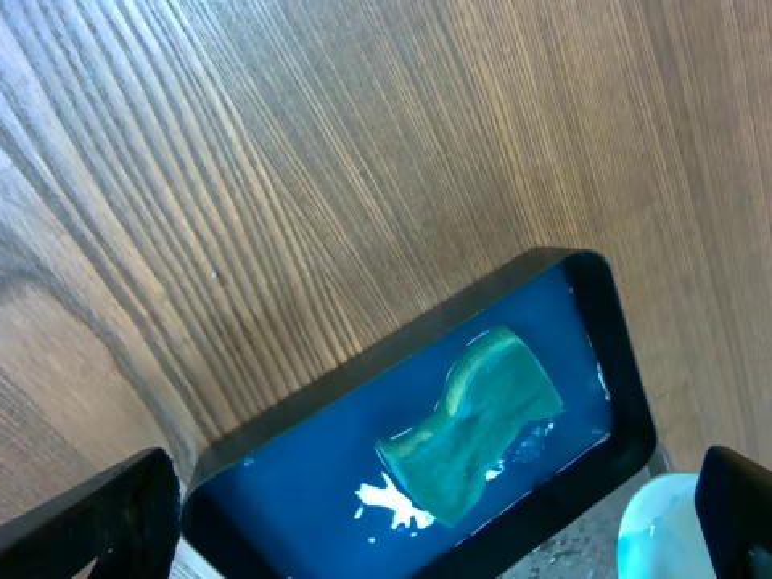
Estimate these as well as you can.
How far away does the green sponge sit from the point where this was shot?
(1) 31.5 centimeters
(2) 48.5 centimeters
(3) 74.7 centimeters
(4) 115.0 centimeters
(1)
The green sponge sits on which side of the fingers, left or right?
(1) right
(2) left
(1)
